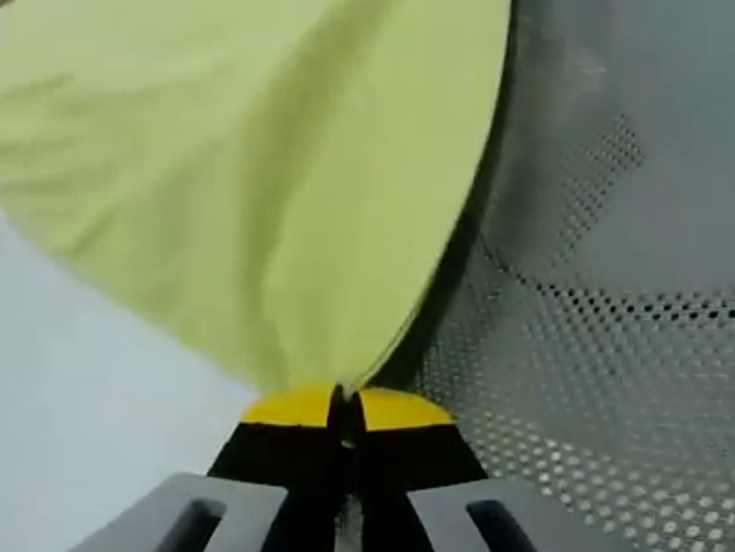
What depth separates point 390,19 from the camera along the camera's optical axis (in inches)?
6.57

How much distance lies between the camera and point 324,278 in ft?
0.449

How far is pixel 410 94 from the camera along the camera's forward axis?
15.8cm

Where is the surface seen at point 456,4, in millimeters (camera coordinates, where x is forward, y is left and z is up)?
(175, -53, 150)

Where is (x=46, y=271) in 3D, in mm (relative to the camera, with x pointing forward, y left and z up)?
(123, 134, -4)

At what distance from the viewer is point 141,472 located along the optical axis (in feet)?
0.372

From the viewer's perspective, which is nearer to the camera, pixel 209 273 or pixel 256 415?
pixel 256 415

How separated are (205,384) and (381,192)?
96 mm

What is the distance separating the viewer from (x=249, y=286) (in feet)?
0.421

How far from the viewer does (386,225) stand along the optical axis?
14.3cm

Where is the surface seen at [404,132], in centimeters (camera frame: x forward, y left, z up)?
(15.3, -1.6, 5.9)

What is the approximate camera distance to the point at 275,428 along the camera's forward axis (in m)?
0.087

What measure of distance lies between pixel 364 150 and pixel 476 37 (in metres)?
0.097

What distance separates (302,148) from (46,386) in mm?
147

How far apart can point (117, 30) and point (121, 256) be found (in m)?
0.135

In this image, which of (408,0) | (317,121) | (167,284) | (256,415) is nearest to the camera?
(256,415)

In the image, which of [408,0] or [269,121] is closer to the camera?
[269,121]

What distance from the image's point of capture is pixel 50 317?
0.393ft

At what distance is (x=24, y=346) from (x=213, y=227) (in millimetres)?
105

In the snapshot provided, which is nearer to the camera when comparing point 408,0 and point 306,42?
point 306,42

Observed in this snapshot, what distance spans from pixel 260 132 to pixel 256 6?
8.5cm

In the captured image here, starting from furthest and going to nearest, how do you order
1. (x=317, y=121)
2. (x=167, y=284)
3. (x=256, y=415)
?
(x=317, y=121), (x=167, y=284), (x=256, y=415)

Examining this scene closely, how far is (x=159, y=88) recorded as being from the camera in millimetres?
140
